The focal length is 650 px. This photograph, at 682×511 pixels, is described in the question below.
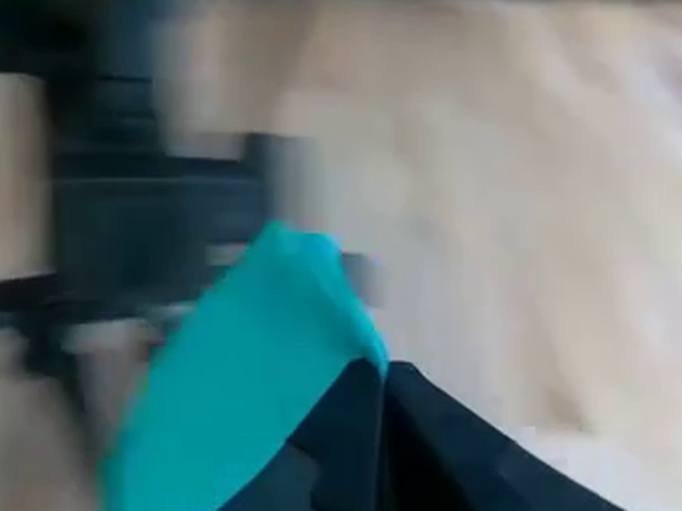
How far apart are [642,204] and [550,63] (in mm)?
126

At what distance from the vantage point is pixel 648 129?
0.414 metres

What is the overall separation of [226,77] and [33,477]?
258mm

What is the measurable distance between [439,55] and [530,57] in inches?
2.47

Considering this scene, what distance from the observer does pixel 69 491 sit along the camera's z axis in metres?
0.251

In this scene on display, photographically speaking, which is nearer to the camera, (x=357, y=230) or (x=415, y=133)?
(x=357, y=230)

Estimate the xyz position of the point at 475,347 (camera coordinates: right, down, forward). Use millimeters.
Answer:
(63, 43, 308)

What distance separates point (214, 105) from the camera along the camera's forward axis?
39.2 centimetres

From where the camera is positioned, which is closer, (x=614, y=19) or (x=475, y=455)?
(x=475, y=455)

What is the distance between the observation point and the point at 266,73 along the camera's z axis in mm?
414

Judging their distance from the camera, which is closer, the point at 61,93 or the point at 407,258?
the point at 61,93

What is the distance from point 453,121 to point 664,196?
12.9cm

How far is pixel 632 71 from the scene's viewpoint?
448 mm

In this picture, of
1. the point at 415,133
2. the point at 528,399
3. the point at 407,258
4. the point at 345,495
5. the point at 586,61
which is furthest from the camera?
the point at 586,61

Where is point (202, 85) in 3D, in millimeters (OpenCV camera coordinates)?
(-85, -104, 400)

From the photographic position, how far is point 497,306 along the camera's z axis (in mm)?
323

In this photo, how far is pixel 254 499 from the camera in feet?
0.201

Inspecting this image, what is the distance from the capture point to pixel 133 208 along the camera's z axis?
0.167 metres

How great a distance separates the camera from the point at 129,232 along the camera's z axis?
168 mm

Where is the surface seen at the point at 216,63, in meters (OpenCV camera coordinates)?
(-0.079, -0.122, 0.414)

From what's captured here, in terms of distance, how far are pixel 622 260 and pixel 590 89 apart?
0.140m

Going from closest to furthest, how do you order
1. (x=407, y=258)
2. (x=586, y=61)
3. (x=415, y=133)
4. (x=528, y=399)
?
(x=528, y=399)
(x=407, y=258)
(x=415, y=133)
(x=586, y=61)

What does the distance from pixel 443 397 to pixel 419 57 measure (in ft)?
1.246
